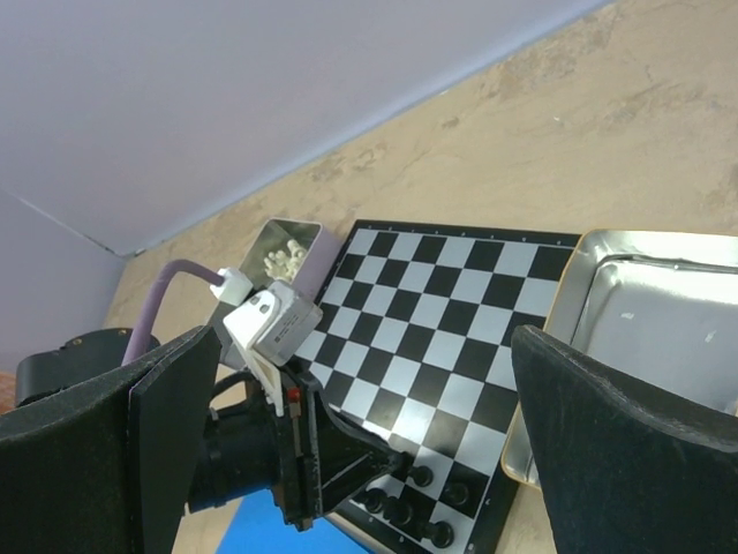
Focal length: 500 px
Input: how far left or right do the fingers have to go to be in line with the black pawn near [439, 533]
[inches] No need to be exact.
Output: 2 inches right
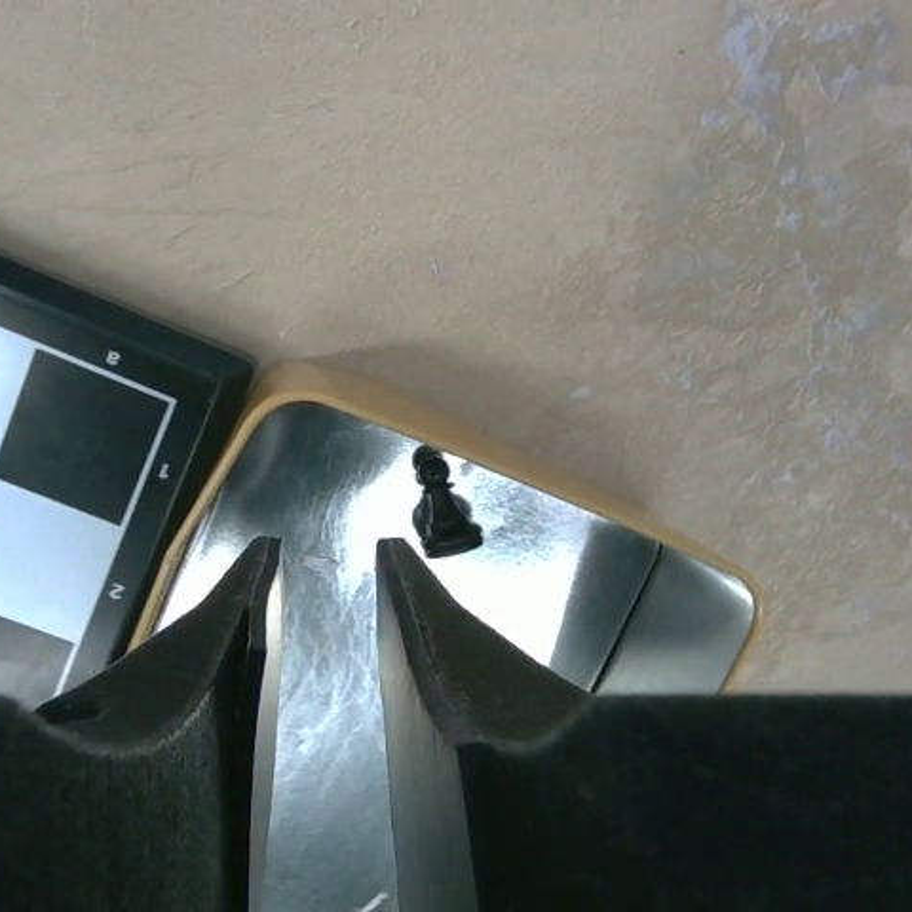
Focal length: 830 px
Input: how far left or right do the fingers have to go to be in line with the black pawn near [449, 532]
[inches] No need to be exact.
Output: 1 inch right
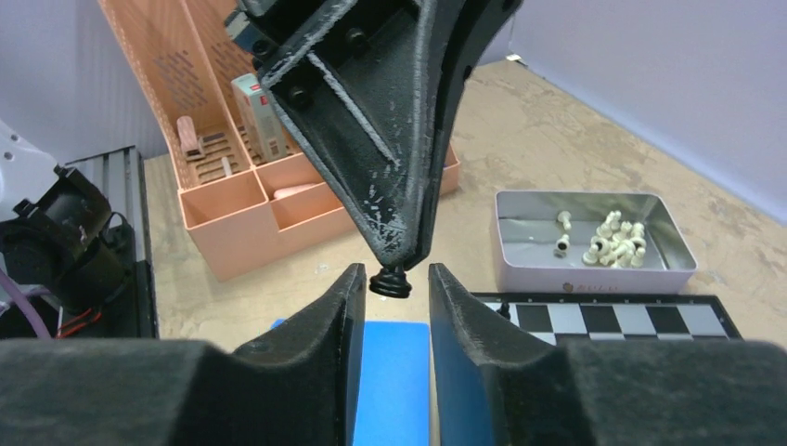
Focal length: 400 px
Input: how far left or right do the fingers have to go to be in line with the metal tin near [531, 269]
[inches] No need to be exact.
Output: 5 inches right
